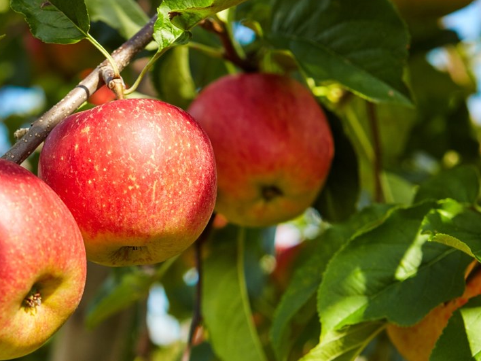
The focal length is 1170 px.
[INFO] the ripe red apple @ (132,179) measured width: 74 millimeters
